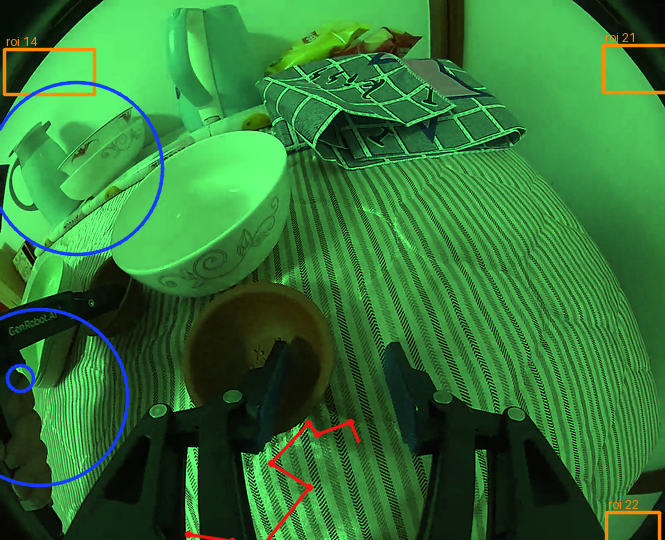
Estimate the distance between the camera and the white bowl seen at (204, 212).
Maybe 167 mm.
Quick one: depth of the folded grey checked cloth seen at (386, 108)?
It's about 209 mm away.
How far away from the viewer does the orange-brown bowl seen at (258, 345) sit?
Depth: 122 mm.
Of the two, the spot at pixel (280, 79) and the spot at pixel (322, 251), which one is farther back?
The spot at pixel (280, 79) is the more distant one.
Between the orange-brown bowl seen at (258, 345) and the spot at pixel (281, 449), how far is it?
The distance is about 54 mm.
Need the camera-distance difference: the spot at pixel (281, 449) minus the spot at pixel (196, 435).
The gap is 42 mm.
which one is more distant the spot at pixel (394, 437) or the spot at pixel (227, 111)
The spot at pixel (227, 111), I'd say.
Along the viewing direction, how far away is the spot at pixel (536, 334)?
117 mm from the camera.
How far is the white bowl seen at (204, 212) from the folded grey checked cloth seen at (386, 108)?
It comes to 196 mm.
